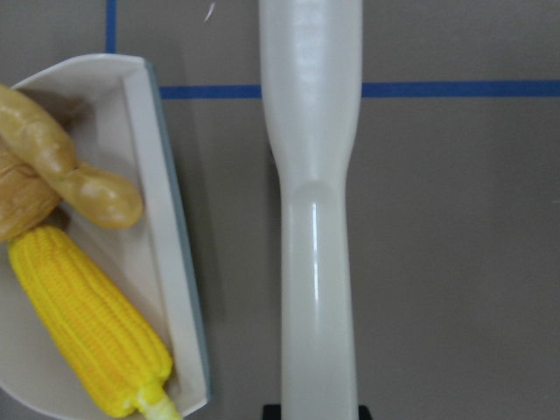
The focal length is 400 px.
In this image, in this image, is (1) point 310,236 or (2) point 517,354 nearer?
(1) point 310,236

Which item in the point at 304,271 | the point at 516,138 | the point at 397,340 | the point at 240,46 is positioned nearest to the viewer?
the point at 304,271

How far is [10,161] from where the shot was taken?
0.880ft

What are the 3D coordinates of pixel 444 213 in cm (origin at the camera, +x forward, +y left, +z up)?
(27.5, -11.1, -0.4)

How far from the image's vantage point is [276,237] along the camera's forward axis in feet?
1.012

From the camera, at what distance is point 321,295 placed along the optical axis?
134mm

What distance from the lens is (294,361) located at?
132 millimetres

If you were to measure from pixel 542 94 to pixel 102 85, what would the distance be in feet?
0.950

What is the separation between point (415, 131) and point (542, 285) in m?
0.129

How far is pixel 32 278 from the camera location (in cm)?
28.7

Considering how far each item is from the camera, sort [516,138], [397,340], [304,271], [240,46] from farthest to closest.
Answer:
[240,46] > [397,340] > [516,138] > [304,271]

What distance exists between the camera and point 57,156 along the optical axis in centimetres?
24.8

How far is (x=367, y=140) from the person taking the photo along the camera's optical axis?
0.287 m

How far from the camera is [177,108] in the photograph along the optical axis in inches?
12.96

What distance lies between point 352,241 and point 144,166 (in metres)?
0.154

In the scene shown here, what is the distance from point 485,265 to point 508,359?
0.211 feet

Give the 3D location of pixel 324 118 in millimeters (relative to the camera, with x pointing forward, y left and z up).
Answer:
(142, -15, 32)

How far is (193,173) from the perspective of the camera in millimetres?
327

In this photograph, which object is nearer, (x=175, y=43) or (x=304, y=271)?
(x=304, y=271)

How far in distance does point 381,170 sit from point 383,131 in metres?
0.027

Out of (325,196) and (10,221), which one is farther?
(10,221)

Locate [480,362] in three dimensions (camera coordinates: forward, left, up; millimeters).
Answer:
(274, -135, -105)
